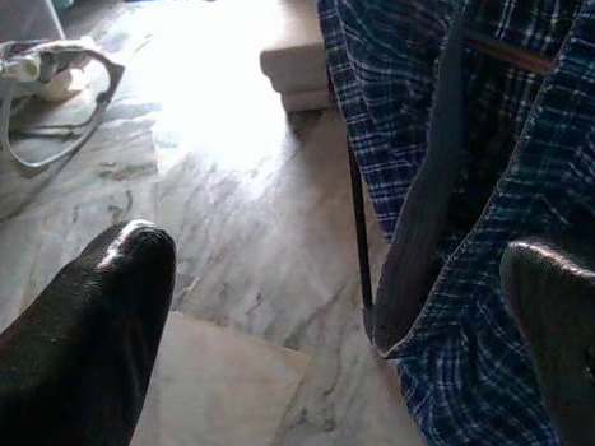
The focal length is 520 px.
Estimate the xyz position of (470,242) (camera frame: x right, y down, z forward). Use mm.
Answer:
(88, 10, 259)

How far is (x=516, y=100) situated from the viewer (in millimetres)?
256

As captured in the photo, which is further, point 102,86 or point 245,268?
point 102,86

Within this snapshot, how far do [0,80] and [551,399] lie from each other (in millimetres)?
1402

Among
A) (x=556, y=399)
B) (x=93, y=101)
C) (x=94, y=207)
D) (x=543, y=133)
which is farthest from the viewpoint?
(x=93, y=101)

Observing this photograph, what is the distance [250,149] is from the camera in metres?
1.264

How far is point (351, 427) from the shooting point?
74.4 centimetres

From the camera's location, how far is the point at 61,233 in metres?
1.137

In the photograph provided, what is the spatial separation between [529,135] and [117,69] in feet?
4.936

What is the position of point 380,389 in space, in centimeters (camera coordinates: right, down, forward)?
(12.6, 25.3, 77.9)

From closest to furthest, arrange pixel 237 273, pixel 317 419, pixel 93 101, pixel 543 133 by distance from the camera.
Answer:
pixel 543 133 → pixel 317 419 → pixel 237 273 → pixel 93 101

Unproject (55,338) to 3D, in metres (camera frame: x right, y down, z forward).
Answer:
(-0.030, 0.014, 0.064)

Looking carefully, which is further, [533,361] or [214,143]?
[214,143]

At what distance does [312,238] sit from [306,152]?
288mm

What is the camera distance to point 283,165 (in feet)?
3.937

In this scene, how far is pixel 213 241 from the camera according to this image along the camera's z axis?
105.0 centimetres

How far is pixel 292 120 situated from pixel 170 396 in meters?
0.767

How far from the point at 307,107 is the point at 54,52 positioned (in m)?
0.677

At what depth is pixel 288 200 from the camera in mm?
1108

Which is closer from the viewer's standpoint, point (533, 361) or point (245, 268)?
point (533, 361)

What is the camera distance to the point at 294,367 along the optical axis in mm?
825

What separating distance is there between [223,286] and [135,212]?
12.76 inches

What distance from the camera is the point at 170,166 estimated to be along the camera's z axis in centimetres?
126.2
